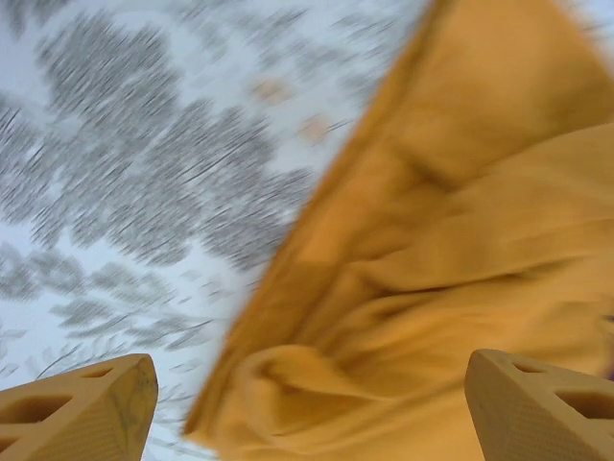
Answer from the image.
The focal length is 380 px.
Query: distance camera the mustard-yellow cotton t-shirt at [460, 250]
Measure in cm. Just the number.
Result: 16.8
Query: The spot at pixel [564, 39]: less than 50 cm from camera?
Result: yep
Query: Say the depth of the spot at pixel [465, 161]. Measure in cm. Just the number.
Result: 18.8
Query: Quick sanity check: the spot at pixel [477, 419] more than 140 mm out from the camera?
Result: nope
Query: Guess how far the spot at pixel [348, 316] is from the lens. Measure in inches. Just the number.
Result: 6.7
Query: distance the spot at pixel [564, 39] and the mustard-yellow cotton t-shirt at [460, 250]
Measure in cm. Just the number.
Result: 12.5
